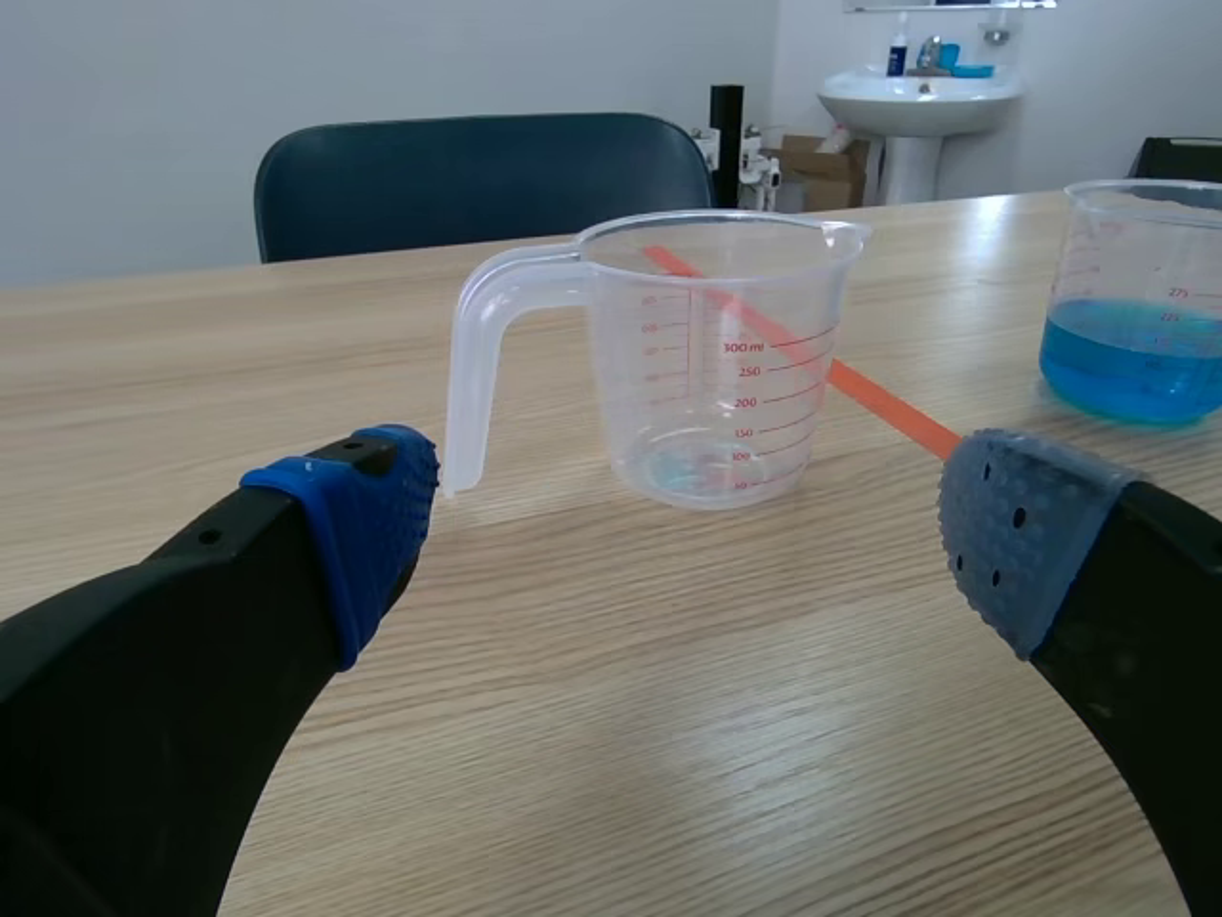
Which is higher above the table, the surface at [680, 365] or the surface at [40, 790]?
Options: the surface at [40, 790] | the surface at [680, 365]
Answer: the surface at [40, 790]
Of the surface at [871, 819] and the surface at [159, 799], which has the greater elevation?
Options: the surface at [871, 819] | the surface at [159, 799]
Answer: the surface at [159, 799]
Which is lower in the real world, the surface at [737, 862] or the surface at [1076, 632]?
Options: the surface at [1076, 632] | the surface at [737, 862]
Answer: the surface at [737, 862]
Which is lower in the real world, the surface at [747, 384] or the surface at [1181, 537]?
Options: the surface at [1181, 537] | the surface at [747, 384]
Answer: the surface at [747, 384]
